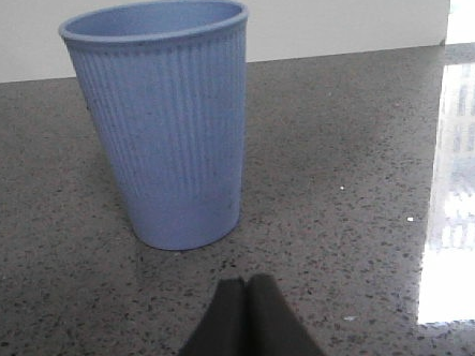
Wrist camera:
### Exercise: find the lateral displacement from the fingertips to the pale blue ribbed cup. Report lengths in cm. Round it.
left by 3

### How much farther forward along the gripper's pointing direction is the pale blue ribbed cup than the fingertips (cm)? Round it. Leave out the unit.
11

